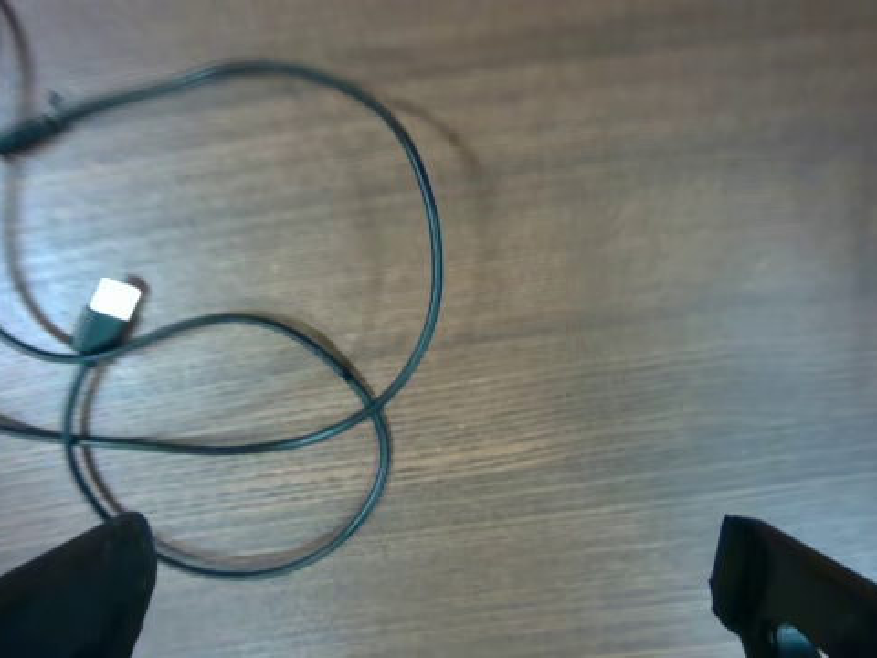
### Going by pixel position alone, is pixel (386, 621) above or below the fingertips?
Below.

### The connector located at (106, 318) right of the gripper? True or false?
False.

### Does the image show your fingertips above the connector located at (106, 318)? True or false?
False.

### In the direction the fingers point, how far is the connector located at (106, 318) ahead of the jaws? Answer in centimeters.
~13.2 centimeters.

